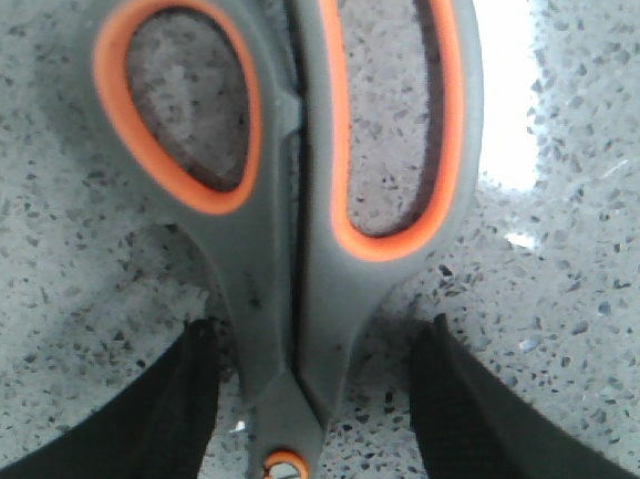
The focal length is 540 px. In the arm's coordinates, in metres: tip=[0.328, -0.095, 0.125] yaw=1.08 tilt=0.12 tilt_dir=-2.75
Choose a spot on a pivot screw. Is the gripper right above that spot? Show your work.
Pivot screw: at (285, 475)
Where the gripper would land: (319, 356)
Gap right in the image ≈ -0.006 m
Gap up in the image ≈ -0.031 m
Image right, in the arm's axes = (cos(yaw), sin(yaw)) = (cos(1.08), sin(1.08)) = (0.471, 0.882)
Image up, in the arm's axes = (-sin(yaw), cos(yaw)) = (-0.882, 0.471)
Move = gap right × image right + gap up × image up = -0.006 × (0.471, 0.882) + (-0.031) × (-0.882, 0.471) = (0.025, -0.020) m
Goal = tip + move = (0.328, -0.095) + (0.025, -0.020) = (0.353, -0.115) m
Distance to move = √(0.025² + (-0.020)²) = 0.032 m
Lined up (within 0.02 m)? 0.032 ≥ 0.02, so no
